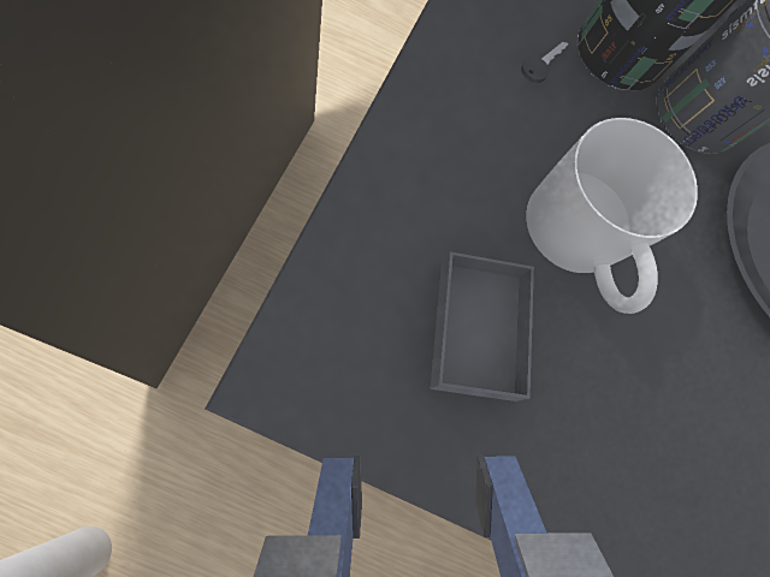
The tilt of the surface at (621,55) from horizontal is 90°.
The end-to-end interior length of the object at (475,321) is 79 millimetres.
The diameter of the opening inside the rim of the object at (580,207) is 75 millimetres.
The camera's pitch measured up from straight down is 19°.
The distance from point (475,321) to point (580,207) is 92 millimetres.
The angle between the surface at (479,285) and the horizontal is 0°.
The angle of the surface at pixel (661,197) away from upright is 1°.
